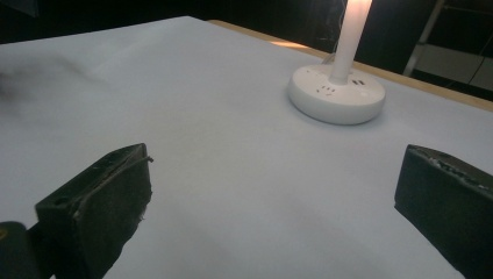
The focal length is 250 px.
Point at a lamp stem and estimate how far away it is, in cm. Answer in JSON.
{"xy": [343, 55], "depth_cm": 29.0}
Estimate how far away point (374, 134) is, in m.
0.286
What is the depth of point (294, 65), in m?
0.433
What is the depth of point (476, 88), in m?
1.581
